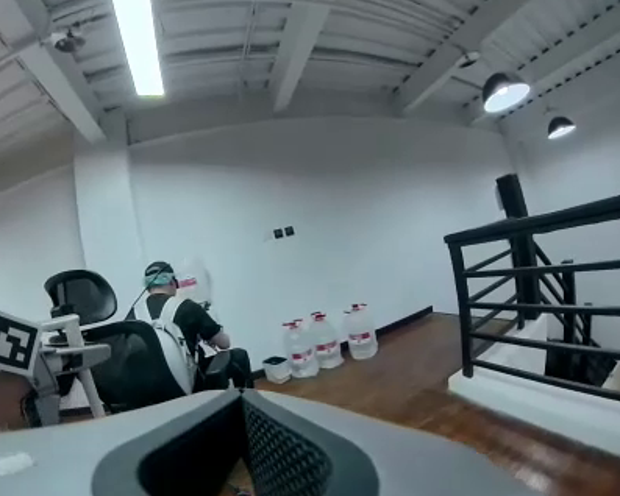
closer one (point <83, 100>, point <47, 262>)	Point <83, 100>
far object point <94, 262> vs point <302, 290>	Point <302, 290>
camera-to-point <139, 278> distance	161 cm
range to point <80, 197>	146 cm
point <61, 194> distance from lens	148 cm
